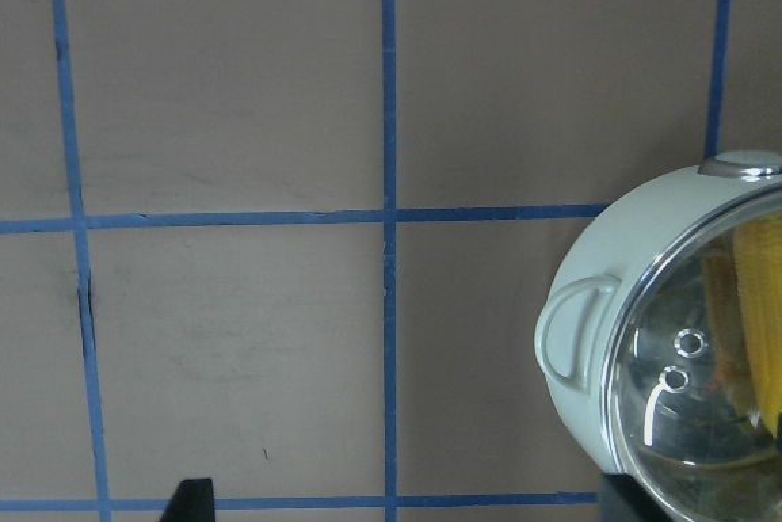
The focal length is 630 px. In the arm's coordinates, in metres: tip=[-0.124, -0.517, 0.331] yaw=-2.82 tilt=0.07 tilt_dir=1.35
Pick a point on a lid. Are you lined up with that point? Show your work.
Lid: pixel (695, 354)
Going straight down, the gripper lands at: (382, 271)
Offset right in the image ≈ 0.220 m
Offset up in the image ≈ -0.052 m
Image right, in the arm's axes = (cos(yaw), sin(yaw)) = (cos(-2.82), sin(-2.82)) = (-0.949, -0.316)
Image up, in the arm's axes = (-sin(yaw), cos(yaw)) = (0.316, -0.949)
Move = offset right × image right + offset up × image up = 0.220 × (-0.949, -0.316) + (-0.052) × (0.316, -0.949) = (-0.225, -0.020) m
New position = tip + move = (-0.124, -0.517) + (-0.225, -0.020) = (-0.349, -0.537) m
Distance to move = √((-0.225)² + (-0.020)²) = 0.226 m
Lined up (within 0.02 m)? 0.226 ≥ 0.02, so no
